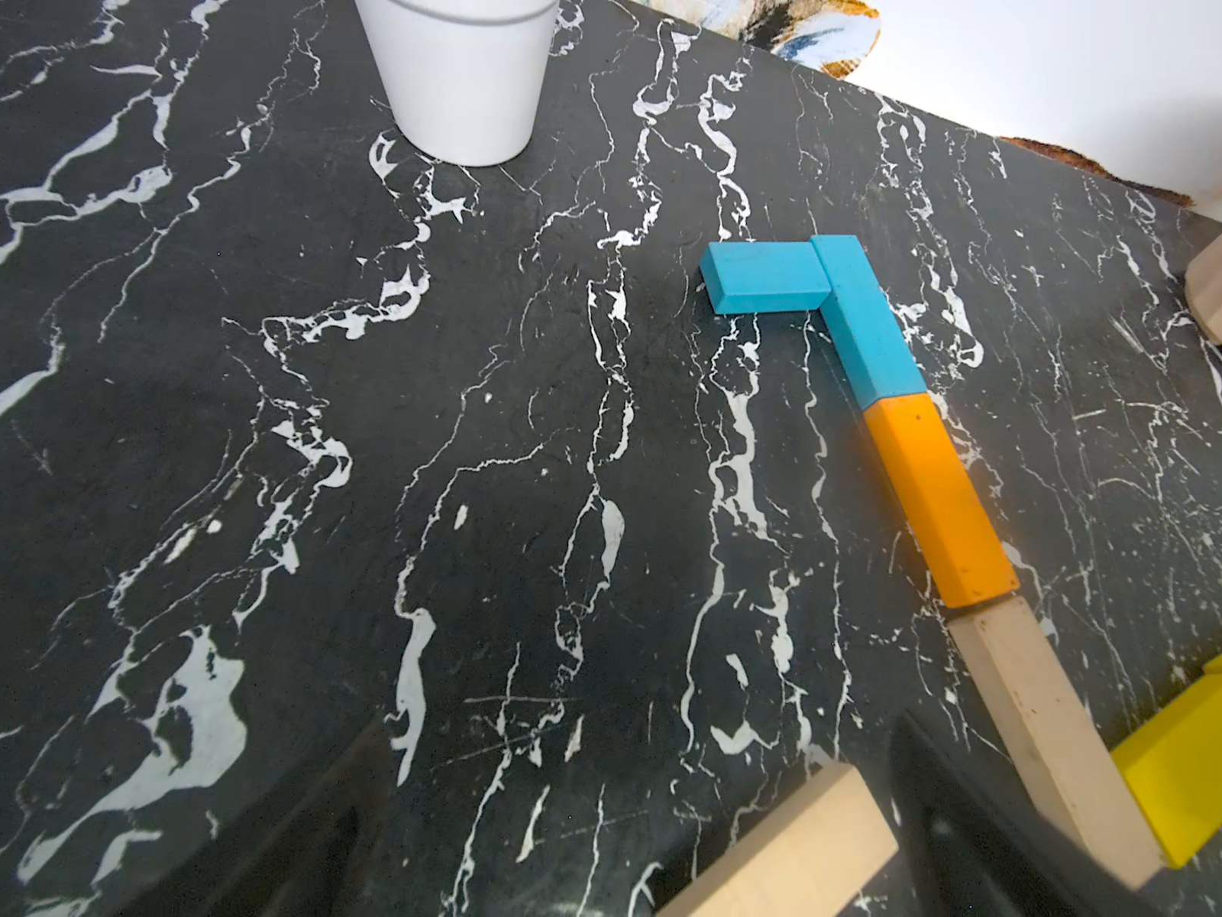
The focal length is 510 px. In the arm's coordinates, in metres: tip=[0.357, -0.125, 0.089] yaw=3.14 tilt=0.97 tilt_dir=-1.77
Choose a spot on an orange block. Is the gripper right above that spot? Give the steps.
Orange block: pixel (959, 542)
Where the gripper would land: (576, 731)
Gap right in the picture ≈ 0.150 m
Gap up in the picture ≈ 0.062 m
Picture right, in the arm's axes = (cos(yaw), sin(yaw)) = (cos(3.14), sin(3.14)) = (-1.000, 0.002)
Picture up, in the arm's axes = (-sin(yaw), cos(yaw)) = (-0.002, -1.000)
Move = gap right × picture right + gap up × picture up = 0.150 × (-1.000, 0.002) + 0.062 × (-0.002, -1.000) = (-0.150, -0.062) m
Goal = tip + move = (0.357, -0.125) + (-0.150, -0.062) = (0.207, -0.187) m
Length of the move = √((-0.150)² + (-0.062)²) = 0.162 m
Lined up (within 0.02 m)? 0.162 ≥ 0.02, so no
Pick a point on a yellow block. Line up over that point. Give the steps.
Yellow block: pixel (1194, 762)
Where the gripper would land: (576, 731)
Gap right in the picture ≈ 0.230 m
Gap up in the picture ≈ -0.012 m
Picture right, in the arm's axes = (cos(yaw), sin(yaw)) = (cos(3.14), sin(3.14)) = (-1.000, 0.002)
Picture up, in the arm's axes = (-sin(yaw), cos(yaw)) = (-0.002, -1.000)
Move = gap right × picture right + gap up × picture up = 0.230 × (-1.000, 0.002) + (-0.012) × (-0.002, -1.000) = (-0.230, 0.012) m
Goal = tip + move = (0.357, -0.125) + (-0.230, 0.012) = (0.127, -0.113) m
Length of the move = √((-0.230)² + 0.012²) = 0.230 m
Already lined up (within 0.02 m)? 0.230 ≥ 0.02, so no
